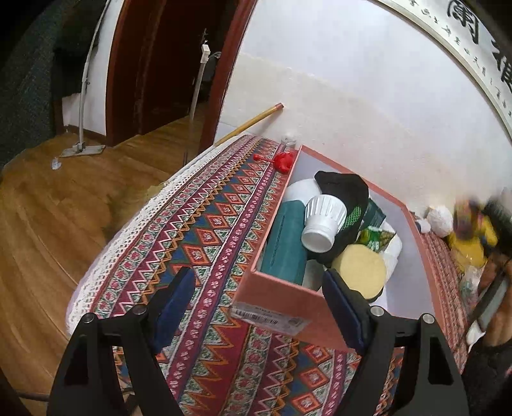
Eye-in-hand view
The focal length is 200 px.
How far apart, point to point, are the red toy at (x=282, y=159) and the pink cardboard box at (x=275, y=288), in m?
0.403 m
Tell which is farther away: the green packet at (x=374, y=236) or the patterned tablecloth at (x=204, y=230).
the patterned tablecloth
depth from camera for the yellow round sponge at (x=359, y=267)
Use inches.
9.3 in
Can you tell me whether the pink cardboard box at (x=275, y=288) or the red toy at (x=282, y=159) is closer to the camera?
the pink cardboard box
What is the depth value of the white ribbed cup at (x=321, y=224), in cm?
22.0 cm
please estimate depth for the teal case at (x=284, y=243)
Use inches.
9.1 in
